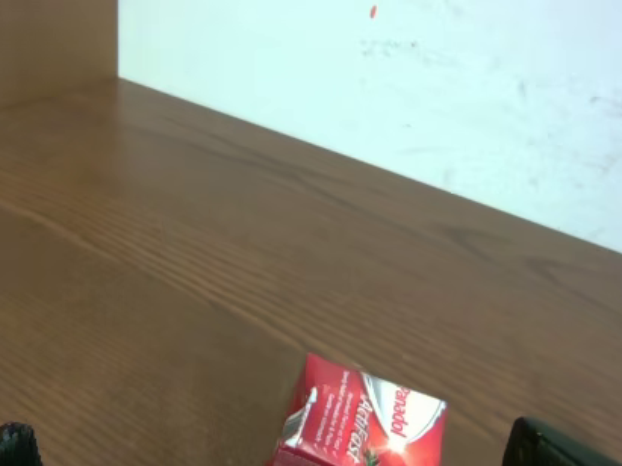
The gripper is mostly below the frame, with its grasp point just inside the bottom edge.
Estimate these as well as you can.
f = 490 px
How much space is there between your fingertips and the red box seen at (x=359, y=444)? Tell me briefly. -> About 0.170 m straight-line.
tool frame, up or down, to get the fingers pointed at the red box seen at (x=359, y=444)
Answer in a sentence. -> It's down in the gripper's frame.
